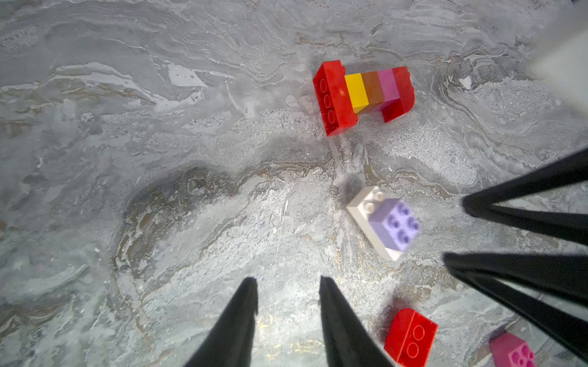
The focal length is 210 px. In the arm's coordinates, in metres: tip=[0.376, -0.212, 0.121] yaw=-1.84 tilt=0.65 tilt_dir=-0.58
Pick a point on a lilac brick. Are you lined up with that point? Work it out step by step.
Lilac brick: pixel (395, 224)
Spot straight below the gripper: (264, 245)
Error right in the image: about 0.114 m
Error up in the image: about 0.020 m
Image right, in the arm's axes = (cos(yaw), sin(yaw)) = (cos(-1.84), sin(-1.84)) = (-0.266, -0.964)
Image up, in the arm's axes = (-sin(yaw), cos(yaw)) = (0.964, -0.266)
Move = error right * image right + error up * image up = 0.114 * (-0.266, -0.964) + 0.020 * (0.964, -0.266) = (-0.011, -0.115) m
Target = tip + move = (0.376, -0.212) + (-0.011, -0.115) = (0.365, -0.327) m
Distance to move = sqrt((-0.011)^2 + (-0.115)^2) = 0.116 m
Lined up (within 0.02 m)? 0.116 >= 0.02, so no
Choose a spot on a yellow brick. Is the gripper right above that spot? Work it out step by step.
Yellow brick: pixel (354, 80)
Spot straight below the gripper: (264, 245)
Error right in the image: about 0.084 m
Error up in the image: about 0.152 m
Image right, in the arm's axes = (cos(yaw), sin(yaw)) = (cos(-1.84), sin(-1.84)) = (-0.266, -0.964)
Image up, in the arm's axes = (-sin(yaw), cos(yaw)) = (0.964, -0.266)
Move = error right * image right + error up * image up = 0.084 * (-0.266, -0.964) + 0.152 * (0.964, -0.266) = (0.124, -0.121) m
Target = tip + move = (0.376, -0.212) + (0.124, -0.121) = (0.500, -0.333) m
Distance to move = sqrt(0.124^2 + (-0.121)^2) = 0.173 m
Lined up (within 0.02 m)? 0.173 >= 0.02, so no
